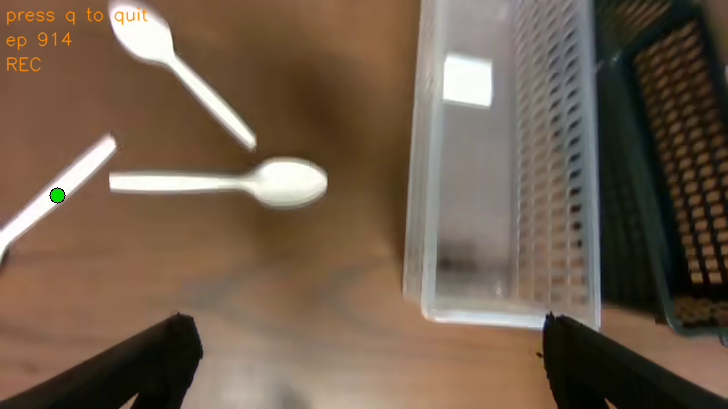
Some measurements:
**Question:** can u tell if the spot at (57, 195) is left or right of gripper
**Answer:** left

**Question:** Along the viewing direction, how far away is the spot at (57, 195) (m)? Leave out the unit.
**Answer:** 0.275

